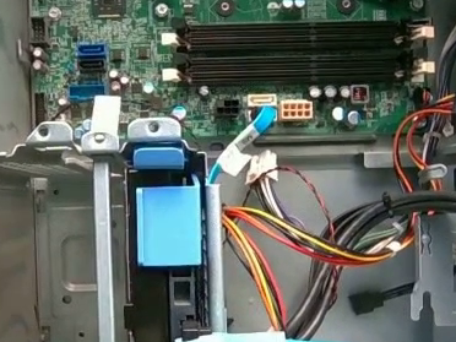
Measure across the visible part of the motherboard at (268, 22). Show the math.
Real size ≈ 23.3 cm
Endpoints: (32, 22), (422, 22)
Size in the image = 422 - 32 = 390 px
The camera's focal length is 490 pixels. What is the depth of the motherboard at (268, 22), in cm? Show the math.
Depth = focal length · real size / size in the image = 490 · 23.3 / 390 = 29.3 cm
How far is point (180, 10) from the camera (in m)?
0.298
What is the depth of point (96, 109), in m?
0.243
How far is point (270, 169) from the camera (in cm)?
29.5
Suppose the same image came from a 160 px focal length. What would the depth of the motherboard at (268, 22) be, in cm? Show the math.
Depth = focal length · real size / size in the image = 160 · 23.3 / 390 = 9.6 cm
